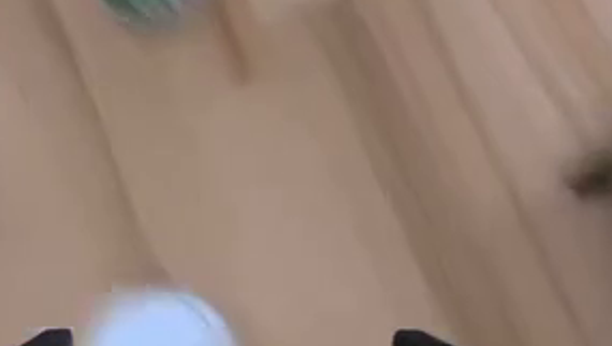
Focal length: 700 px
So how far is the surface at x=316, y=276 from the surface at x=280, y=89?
about 9.3 centimetres

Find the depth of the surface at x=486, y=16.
about 35.7 centimetres

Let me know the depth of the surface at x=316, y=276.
about 32.6 centimetres

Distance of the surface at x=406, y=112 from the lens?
about 34.6 centimetres

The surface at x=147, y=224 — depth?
about 33.3 centimetres

